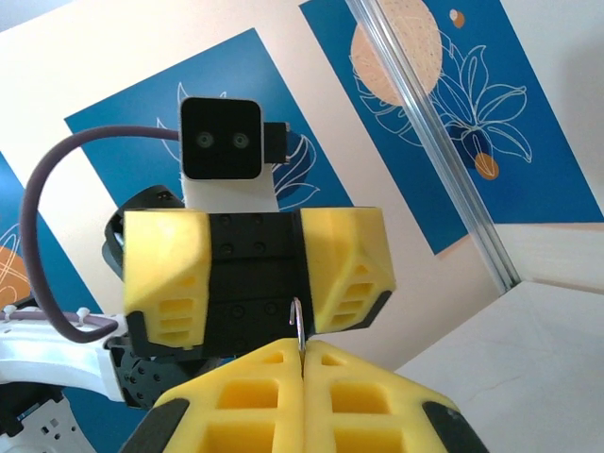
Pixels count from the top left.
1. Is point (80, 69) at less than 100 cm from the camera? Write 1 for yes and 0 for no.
1
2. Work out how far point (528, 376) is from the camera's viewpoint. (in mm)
Approx. 543 mm.
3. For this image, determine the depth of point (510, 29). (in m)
Approx. 0.546 m.
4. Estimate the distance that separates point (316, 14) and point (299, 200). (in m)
Approx. 0.398 m.
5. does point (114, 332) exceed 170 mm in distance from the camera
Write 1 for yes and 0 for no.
1
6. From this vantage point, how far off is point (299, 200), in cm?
Approx. 77.1 cm.
